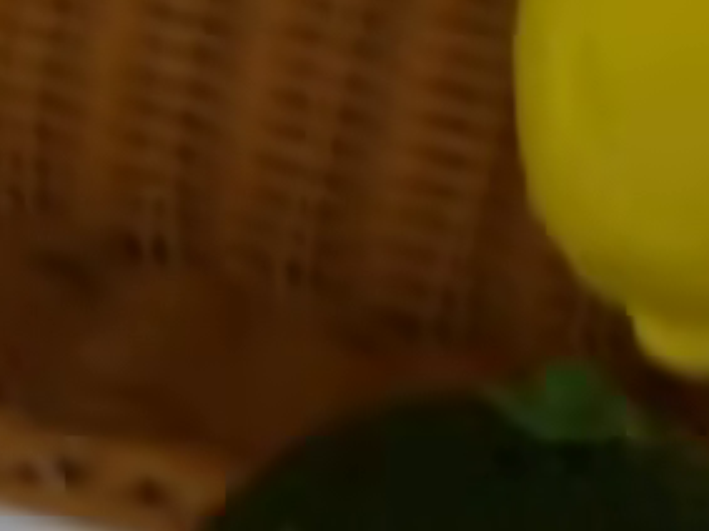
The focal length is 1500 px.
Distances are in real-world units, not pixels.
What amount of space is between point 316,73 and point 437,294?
0.044 metres

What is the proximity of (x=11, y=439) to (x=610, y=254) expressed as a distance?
8.6 centimetres

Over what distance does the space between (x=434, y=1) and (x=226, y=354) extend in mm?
72

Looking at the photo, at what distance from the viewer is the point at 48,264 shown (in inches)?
10.13

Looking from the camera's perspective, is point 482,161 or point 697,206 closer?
point 697,206

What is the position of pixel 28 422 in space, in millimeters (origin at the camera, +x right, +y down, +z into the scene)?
(-44, 21, 208)

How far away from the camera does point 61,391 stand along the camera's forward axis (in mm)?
219

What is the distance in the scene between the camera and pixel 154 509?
0.672ft

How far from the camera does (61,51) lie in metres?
0.269

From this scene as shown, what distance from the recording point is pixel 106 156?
268mm

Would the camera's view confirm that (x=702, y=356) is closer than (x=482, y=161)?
Yes

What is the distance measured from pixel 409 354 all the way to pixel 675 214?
0.065 m

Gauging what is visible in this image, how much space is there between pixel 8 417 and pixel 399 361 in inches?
2.80

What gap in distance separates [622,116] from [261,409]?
7.0 cm

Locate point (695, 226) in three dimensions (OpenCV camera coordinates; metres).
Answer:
(0.047, -0.005, 0.205)

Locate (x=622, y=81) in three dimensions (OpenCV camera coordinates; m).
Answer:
(0.037, -0.025, 0.207)

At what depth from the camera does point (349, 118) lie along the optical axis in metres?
0.264

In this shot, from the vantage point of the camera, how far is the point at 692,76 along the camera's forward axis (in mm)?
202

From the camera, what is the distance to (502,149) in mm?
261

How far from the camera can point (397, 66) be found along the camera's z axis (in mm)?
263
